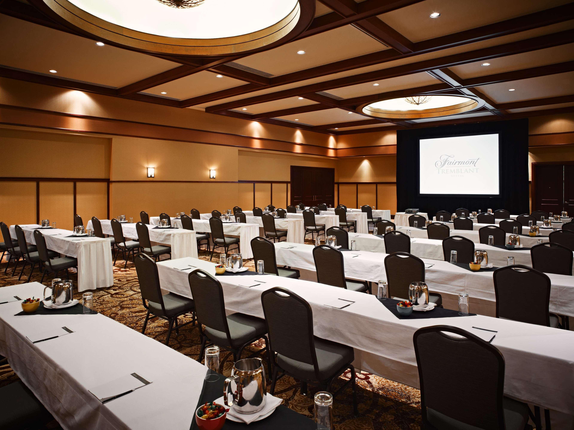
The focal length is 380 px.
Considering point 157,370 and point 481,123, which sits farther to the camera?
point 481,123

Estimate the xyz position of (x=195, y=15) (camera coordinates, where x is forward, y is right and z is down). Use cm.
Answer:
(630, -153, -334)

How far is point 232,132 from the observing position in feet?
45.1

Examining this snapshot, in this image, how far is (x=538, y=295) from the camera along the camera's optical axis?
10.2ft

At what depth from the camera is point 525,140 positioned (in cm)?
1275

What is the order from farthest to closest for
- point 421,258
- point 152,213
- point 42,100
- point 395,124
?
point 395,124 → point 152,213 → point 42,100 → point 421,258

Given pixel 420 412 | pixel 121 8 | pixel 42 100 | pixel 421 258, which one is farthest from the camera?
pixel 42 100

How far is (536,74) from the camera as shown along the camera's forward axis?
7.99 meters

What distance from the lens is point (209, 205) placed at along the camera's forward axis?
13.3 m

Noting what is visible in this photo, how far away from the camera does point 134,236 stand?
8.20 metres

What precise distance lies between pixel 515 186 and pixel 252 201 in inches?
374

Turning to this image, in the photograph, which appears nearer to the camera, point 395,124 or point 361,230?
point 361,230

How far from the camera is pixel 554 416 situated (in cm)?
226

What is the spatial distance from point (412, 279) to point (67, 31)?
6140 millimetres

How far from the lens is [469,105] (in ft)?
39.0

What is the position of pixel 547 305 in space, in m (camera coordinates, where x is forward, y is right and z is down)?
(3.09, 2.13, 0.74)

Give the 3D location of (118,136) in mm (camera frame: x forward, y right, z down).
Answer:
(10656, -4763, -2226)

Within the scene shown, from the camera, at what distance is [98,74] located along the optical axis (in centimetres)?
864

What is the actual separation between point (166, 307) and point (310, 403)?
1700mm

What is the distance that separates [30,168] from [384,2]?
9068 mm

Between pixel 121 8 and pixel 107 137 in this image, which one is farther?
pixel 107 137

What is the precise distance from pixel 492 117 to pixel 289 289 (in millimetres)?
13084

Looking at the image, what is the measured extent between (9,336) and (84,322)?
0.48m
